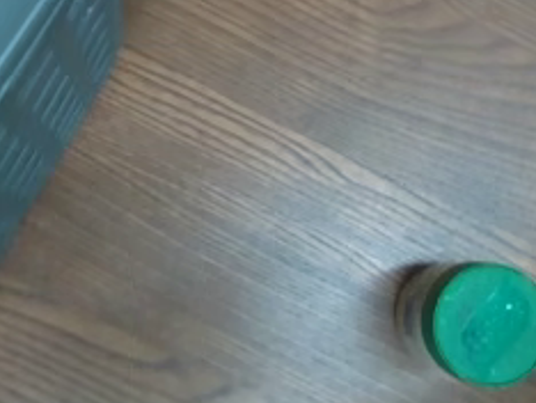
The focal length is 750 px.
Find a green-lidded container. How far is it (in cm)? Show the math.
Pixel: (470, 305)
Edge pixels: (474, 264), (474, 383)
Size in pixels = 383 - 264 = 119 px
True size ≈ 6.3 cm
Depth = focal length × true size / size in pixels = 750 × 6.3 / 119 = 39.7 cm
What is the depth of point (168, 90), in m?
0.478
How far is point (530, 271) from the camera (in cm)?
48.6
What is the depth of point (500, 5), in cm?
50.3
